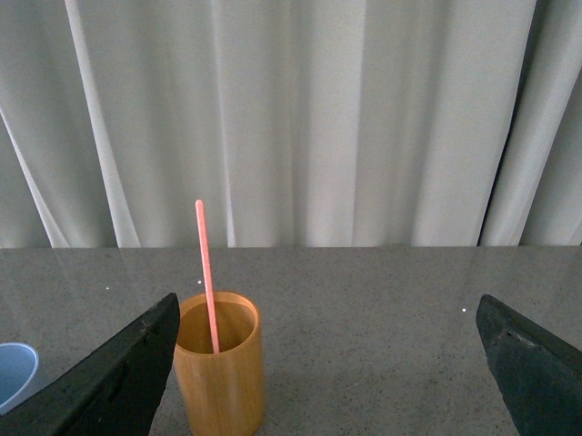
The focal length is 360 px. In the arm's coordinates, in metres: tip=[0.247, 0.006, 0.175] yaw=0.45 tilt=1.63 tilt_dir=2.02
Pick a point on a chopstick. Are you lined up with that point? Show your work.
Chopstick: at (205, 272)
Where the gripper would land, going straight down: below the picture
Offset right in the picture ~ -0.092 m
Offset up in the picture ~ 0.204 m
Picture right, in the arm's axes = (cos(yaw), sin(yaw)) = (cos(0.45), sin(0.45)) = (0.900, 0.435)
Picture up, in the arm's axes = (-sin(yaw), cos(yaw)) = (-0.435, 0.900)
Move = offset right * picture right + offset up * picture up = -0.092 * (0.900, 0.435) + 0.204 * (-0.435, 0.900) = (-0.172, 0.144) m
New position = tip + move = (0.247, 0.006) + (-0.172, 0.144) = (0.075, 0.150) m
Distance to move = sqrt((-0.172)**2 + 0.144**2) = 0.224 m
Lined up (within 0.02 m)? 0.224 >= 0.02, so no
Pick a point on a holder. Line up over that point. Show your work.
Holder: at (218, 364)
Where the gripper would land, going straight down: below the picture
Offset right in the picture ~ -0.071 m
Offset up in the picture ~ 0.130 m
Picture right, in the arm's axes = (cos(yaw), sin(yaw)) = (cos(0.45), sin(0.45)) = (0.900, 0.435)
Picture up, in the arm's axes = (-sin(yaw), cos(yaw)) = (-0.435, 0.900)
Move = offset right * picture right + offset up * picture up = -0.071 * (0.900, 0.435) + 0.130 * (-0.435, 0.900) = (-0.120, 0.086) m
New position = tip + move = (0.247, 0.006) + (-0.120, 0.086) = (0.127, 0.092) m
Distance to move = sqrt((-0.120)**2 + 0.086**2) = 0.148 m
Lined up to begin with (within 0.02 m)? 0.148 >= 0.02, so no
